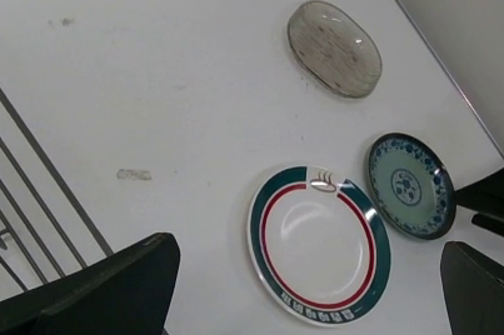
Forward distance along the tool axis, fingertips to the dish rack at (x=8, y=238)? In cm, please. about 12.7 centimetres
